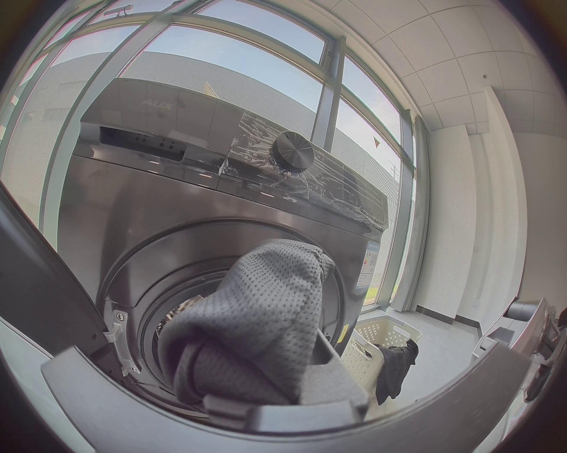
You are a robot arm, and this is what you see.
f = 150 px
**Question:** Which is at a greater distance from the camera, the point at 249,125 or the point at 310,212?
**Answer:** The point at 310,212.

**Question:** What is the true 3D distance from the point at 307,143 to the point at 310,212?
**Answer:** Approx. 10.7 centimeters.

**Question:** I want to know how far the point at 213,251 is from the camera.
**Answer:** Approx. 18.3 centimeters.

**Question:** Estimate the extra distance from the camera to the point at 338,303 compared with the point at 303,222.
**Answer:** Approx. 7.1 centimeters.

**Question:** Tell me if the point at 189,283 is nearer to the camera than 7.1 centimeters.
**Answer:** Nope.

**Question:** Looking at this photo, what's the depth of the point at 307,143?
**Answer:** Approx. 21.3 centimeters.

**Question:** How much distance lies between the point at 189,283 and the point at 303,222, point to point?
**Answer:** Approx. 18.0 centimeters.

